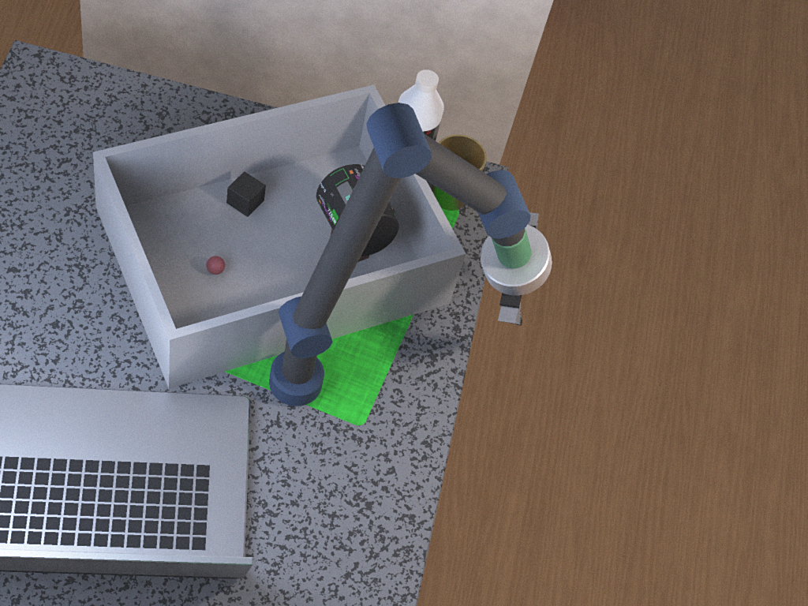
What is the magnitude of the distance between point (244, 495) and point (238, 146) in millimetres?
497

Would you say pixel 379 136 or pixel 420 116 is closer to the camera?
pixel 379 136

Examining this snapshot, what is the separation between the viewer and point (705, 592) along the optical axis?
2486 millimetres

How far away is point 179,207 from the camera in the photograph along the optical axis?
1.942 m

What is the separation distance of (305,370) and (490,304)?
1.038 metres

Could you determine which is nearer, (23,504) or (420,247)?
(23,504)

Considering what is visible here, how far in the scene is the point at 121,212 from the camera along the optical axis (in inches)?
70.13

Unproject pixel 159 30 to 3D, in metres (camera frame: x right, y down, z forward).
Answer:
(-0.419, -0.468, 2.423)

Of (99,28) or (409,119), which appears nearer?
(409,119)

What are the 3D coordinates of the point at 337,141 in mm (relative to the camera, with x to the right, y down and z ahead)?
(-95, -230, 2015)

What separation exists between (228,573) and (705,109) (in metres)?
1.904

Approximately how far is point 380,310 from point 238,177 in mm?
280

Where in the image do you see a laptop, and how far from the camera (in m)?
(123, 482), 1.700 m

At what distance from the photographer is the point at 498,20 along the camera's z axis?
2.246 metres

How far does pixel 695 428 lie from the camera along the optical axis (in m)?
2.666

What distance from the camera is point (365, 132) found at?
6.591ft

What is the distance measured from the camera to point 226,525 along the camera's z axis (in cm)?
169.1

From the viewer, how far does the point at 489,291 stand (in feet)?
9.075
